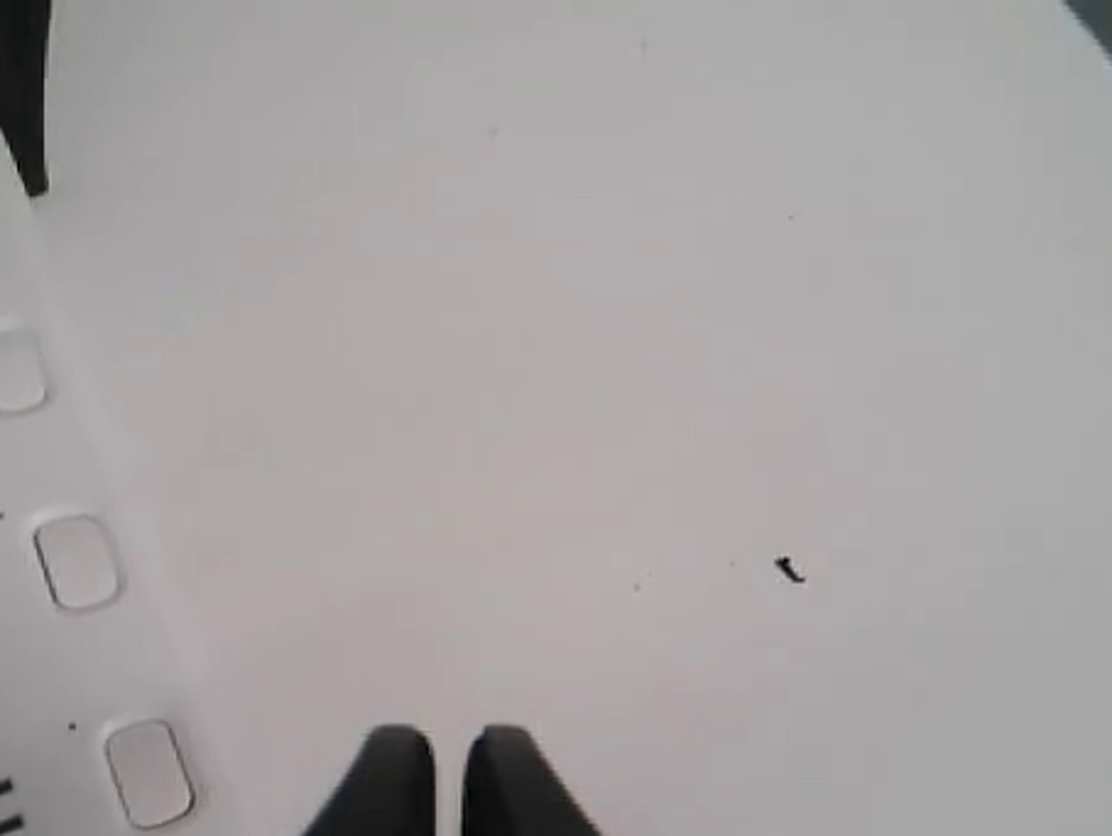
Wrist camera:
Judging by the image, how wide do you think the switch at column 145, row 758 is? Answer in inches. 0.4in
Can you tell how far the power strip is from the camera? Answer in inches. 7.9in
What's the as-the-crow-flies distance from the power strip at column 20, row 834 to the switch at column 145, row 758? Answer in inches. 0.9in
Estimate the actual length of the switch at column 145, row 758. Answer in inches. 0.7in
